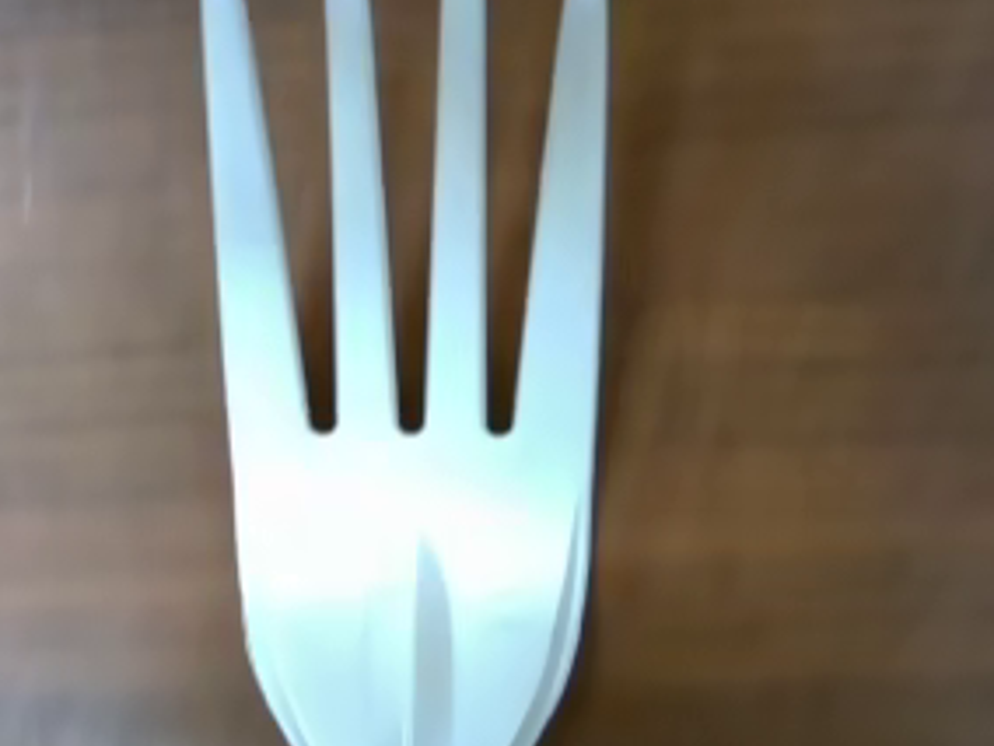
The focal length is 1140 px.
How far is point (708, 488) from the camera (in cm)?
8.6
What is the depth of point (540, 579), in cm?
8.8
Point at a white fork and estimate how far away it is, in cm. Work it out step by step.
Pixel: (411, 530)
Edge pixels: (236, 488), (589, 488)
Span in the image = 589 − 236 = 353 px
Real span ≈ 2.6 cm
Depth = focal length × real span / span in the image = 1140 × 2.6 / 353 = 8.4 cm
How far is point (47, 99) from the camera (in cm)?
7.9
